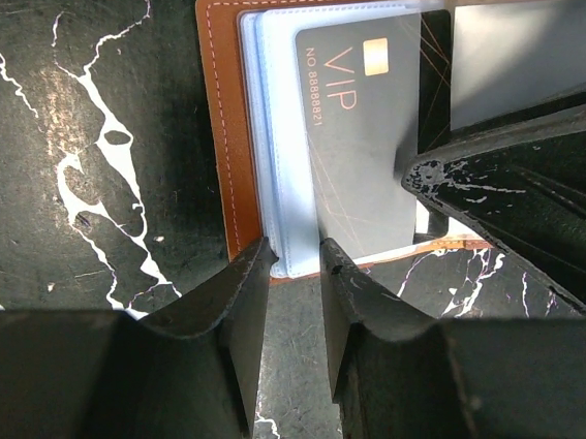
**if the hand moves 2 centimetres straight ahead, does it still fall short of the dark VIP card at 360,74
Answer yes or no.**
Yes.

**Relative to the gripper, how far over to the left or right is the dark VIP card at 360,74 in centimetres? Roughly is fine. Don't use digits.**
Two centimetres right.

